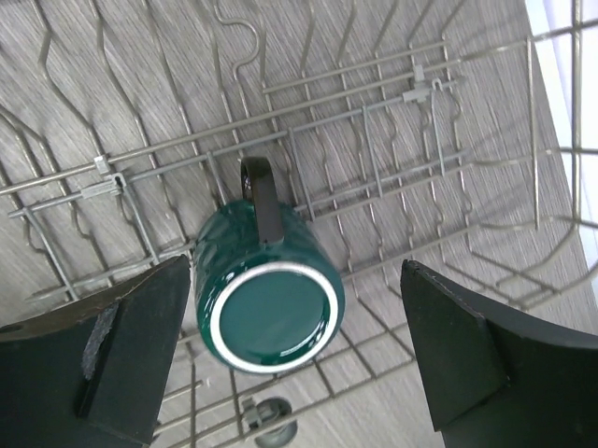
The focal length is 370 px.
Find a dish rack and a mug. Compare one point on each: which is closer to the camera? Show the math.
Dish rack: at (362, 130), depth: about 27.9 cm
Mug: at (271, 293), depth: about 19.1 cm
Compare the depths: 19.1 < 27.9
Closer to the camera: mug
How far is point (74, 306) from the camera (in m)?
0.092
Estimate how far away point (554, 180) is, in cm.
35.1
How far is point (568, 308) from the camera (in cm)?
40.8
